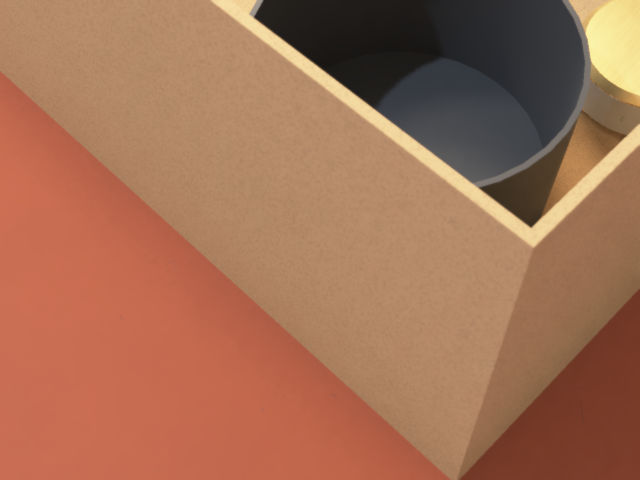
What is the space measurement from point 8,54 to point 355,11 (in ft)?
0.654

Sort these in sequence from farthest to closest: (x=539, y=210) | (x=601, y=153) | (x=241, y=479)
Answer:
1. (x=601, y=153)
2. (x=539, y=210)
3. (x=241, y=479)

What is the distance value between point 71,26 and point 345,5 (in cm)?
16.9

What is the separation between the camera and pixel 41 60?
0.542 metres

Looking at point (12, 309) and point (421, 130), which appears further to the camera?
point (421, 130)

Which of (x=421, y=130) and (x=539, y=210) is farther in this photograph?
(x=421, y=130)

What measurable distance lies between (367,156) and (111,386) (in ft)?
0.773

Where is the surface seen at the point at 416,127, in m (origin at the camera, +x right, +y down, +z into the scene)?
(0.055, -0.065, 0.586)

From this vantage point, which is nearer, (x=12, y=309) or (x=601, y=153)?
(x=12, y=309)

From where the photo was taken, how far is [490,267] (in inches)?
12.75

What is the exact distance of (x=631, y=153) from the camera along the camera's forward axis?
31.6cm

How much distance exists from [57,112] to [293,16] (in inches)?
5.81

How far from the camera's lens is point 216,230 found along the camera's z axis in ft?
1.663

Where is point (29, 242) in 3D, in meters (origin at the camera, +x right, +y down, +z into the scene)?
(-0.158, 0.001, 0.557)

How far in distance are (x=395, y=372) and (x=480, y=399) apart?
5.9 centimetres

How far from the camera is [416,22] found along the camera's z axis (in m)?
0.595

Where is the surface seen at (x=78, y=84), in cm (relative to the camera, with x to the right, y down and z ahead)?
(-12.3, -7.9, 52.1)

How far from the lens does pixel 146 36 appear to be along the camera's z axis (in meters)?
0.412

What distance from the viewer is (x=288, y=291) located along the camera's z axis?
1.592 feet

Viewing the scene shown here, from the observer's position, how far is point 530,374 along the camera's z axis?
1.460ft

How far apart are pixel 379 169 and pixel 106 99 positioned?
21.3 cm

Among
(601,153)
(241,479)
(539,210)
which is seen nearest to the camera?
(241,479)

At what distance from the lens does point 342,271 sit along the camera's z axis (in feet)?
1.373
